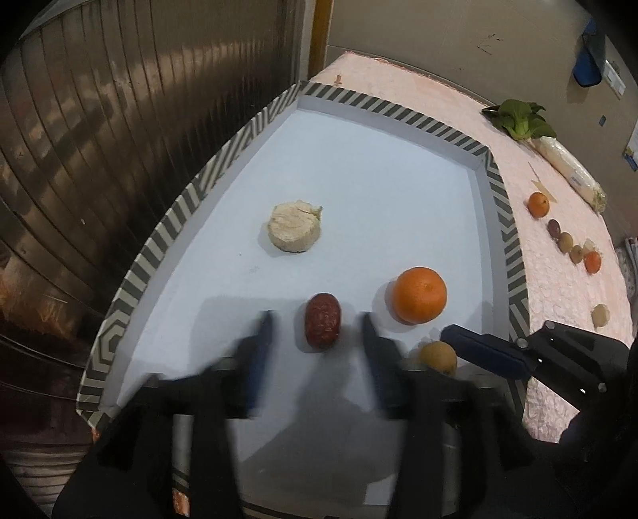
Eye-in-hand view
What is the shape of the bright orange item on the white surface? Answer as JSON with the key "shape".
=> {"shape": "round"}
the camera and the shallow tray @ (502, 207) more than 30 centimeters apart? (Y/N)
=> N
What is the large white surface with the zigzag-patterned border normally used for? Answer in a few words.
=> holding or serving items
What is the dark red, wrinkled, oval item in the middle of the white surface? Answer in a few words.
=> a dried red date
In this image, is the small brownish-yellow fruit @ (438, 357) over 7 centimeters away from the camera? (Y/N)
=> Y
